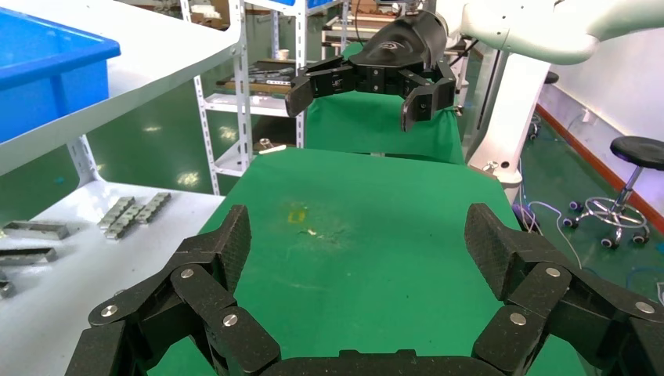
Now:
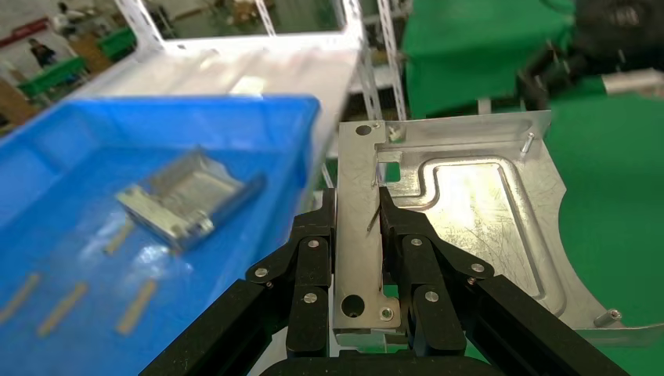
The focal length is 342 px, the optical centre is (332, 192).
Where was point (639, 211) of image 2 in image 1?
[373, 240]
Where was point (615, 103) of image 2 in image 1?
[394, 161]
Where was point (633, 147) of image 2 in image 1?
[391, 194]
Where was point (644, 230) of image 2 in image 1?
[370, 255]
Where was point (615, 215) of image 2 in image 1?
[356, 241]
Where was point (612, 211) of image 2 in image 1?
[355, 238]
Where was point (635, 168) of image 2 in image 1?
[385, 209]
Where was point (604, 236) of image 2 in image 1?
[341, 256]
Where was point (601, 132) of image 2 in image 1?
[376, 179]
